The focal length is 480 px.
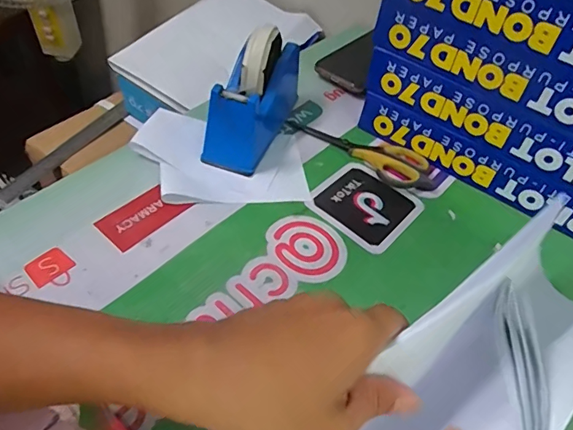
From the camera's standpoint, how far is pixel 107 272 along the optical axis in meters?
0.401

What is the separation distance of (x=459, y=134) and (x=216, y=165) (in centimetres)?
25.3

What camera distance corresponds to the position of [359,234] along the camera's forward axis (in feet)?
1.532

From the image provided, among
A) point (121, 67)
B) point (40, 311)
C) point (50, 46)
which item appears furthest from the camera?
point (50, 46)

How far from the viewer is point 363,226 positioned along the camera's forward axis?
47.2 cm

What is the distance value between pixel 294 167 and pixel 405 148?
13.3cm

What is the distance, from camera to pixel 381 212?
485mm

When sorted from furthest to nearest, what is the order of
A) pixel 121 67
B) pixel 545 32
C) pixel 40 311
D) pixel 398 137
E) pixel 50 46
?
pixel 50 46, pixel 121 67, pixel 398 137, pixel 545 32, pixel 40 311

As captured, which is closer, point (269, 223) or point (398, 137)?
point (269, 223)

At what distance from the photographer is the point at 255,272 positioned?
1.377ft

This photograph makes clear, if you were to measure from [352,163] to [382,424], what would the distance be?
295 mm

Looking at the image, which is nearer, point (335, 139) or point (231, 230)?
point (231, 230)

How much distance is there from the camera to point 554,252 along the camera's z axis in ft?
1.543

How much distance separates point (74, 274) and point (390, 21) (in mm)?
377

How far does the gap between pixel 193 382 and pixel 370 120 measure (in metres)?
0.411

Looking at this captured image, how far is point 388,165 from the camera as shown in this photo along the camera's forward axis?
52.5 centimetres

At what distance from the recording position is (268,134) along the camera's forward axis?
54.6 centimetres

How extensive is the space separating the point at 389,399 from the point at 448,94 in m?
0.332

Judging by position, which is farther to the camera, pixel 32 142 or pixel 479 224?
pixel 32 142

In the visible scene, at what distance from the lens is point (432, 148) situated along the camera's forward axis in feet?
1.741

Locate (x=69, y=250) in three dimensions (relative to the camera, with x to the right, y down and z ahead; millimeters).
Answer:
(-184, 30, 408)

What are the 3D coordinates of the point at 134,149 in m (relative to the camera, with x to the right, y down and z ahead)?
(-0.153, -0.066, 0.484)

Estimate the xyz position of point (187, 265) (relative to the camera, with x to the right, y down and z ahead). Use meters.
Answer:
(-0.085, 0.042, 0.411)
